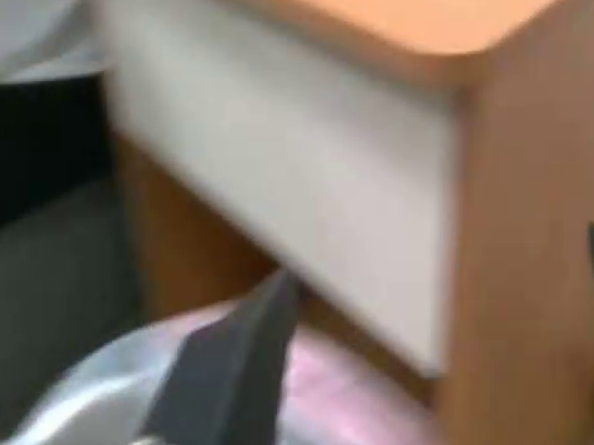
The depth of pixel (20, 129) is 60.0 cm.
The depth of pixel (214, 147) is 44.4 cm.
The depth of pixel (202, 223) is 68.7 cm.
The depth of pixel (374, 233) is 34.3 cm.
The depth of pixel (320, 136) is 34.9 cm.
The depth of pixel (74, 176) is 64.4 cm.
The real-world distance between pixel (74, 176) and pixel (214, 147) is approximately 25.5 cm.
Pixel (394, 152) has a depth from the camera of 30.8 cm.
